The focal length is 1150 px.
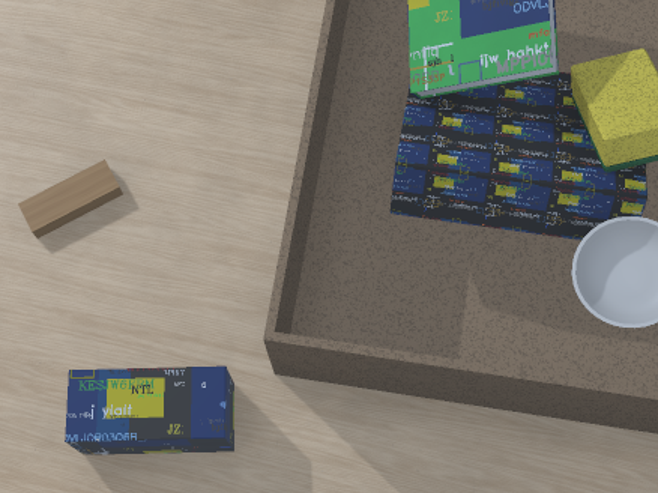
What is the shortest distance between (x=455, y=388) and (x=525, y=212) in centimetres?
15.6

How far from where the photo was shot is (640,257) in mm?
948

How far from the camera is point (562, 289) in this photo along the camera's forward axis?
1026 millimetres

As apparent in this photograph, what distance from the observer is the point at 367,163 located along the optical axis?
3.516 feet

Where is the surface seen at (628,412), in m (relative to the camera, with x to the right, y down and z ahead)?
(0.240, 0.133, 0.928)

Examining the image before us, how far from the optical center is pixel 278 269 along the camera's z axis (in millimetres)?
916

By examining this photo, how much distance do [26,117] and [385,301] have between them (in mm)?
389

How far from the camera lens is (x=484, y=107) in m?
0.999

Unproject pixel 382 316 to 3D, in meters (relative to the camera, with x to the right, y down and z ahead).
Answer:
(0.047, 0.062, 1.022)

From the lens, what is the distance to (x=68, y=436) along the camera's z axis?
0.929 m

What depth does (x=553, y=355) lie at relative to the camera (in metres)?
1.006

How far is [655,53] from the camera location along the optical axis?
110.0cm
